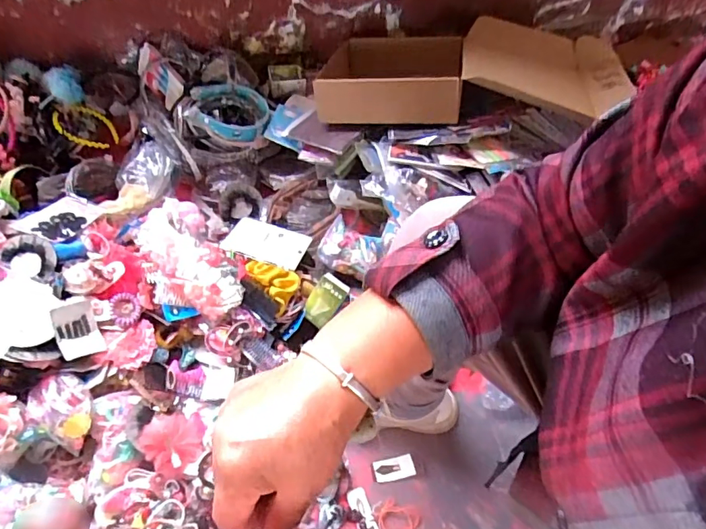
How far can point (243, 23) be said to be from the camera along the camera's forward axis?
1.216m

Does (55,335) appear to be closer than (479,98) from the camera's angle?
Yes

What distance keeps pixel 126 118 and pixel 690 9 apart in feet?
4.952

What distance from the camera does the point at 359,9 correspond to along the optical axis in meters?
1.221

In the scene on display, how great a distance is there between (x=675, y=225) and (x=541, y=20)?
130.4cm

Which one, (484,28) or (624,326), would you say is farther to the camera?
(484,28)

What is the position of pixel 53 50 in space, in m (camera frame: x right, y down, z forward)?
(-0.748, -0.536, 1.234)

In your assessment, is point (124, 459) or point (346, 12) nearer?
point (124, 459)

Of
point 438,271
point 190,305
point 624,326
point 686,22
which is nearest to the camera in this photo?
point 624,326

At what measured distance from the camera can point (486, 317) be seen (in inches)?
12.55

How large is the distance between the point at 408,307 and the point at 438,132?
2.231 ft

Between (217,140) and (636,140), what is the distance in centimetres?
89.1

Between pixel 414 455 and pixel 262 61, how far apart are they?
3.468ft

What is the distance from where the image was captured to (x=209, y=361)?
2.804ft

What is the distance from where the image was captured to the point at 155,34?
1226 millimetres

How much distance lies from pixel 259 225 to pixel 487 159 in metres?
0.442

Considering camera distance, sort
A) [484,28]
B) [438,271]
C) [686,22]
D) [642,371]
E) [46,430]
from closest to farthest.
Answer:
1. [642,371]
2. [438,271]
3. [46,430]
4. [484,28]
5. [686,22]

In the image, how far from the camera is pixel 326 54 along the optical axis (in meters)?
1.339

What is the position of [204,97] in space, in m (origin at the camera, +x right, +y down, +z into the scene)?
(-0.313, -0.351, 1.041)

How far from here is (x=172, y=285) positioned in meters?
0.844

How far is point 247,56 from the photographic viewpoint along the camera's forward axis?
4.271 ft

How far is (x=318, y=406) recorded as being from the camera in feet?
0.917

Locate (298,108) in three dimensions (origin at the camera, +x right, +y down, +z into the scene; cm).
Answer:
(-11.6, -33.4, 105.8)
